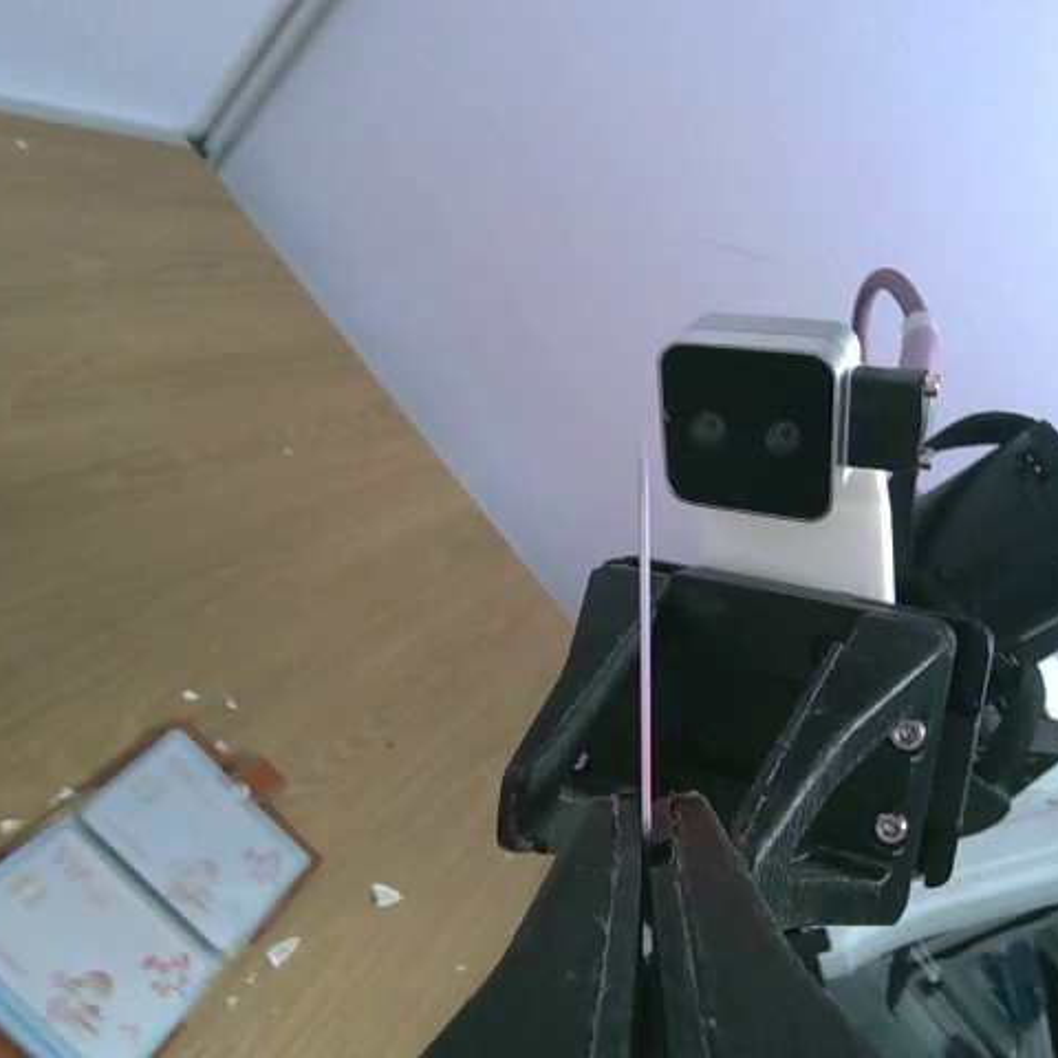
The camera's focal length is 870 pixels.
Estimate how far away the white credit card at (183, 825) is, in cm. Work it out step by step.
Real span ≈ 9.4 cm
Edges: (127, 769), (270, 913)
Span in the image = √((270 − 127)² + (913 − 769)²) = 203 px
Depth = focal length × real span / span in the image = 870 × 9.4 / 203 = 40.3 cm
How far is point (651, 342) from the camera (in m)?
0.734
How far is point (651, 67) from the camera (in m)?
0.676
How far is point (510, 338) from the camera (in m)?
0.770
